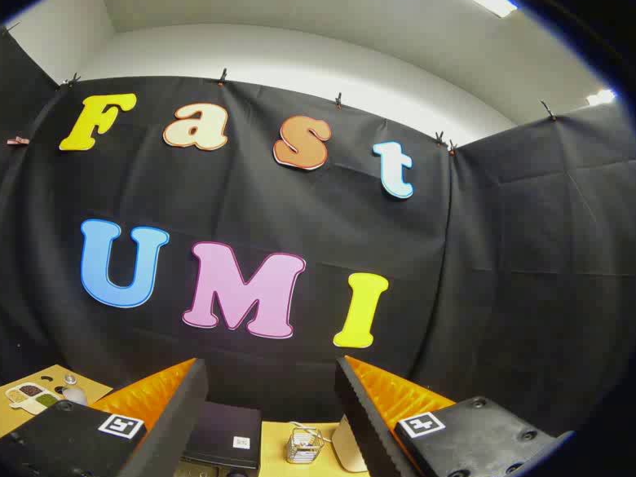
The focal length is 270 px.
**Can you tell how far the surface at (143,82) is from the camera?
(A) 18.7 inches
(B) 29.1 inches**
(B)

**I want to know how far the surface at (176,164) is from the surface at (143,82).
(A) 9.1 inches
(B) 6.0 inches
(C) 13.9 inches
(D) 21.1 inches**
(D)

**From this vantage point, how far off is the surface at (208,319)?
(A) 26.9 inches
(B) 50.9 inches**
(A)

**What's the depth to the surface at (205,353)?
(A) 25.8 inches
(B) 17.9 inches
(C) 12.4 inches
(D) 37.3 inches**
(A)

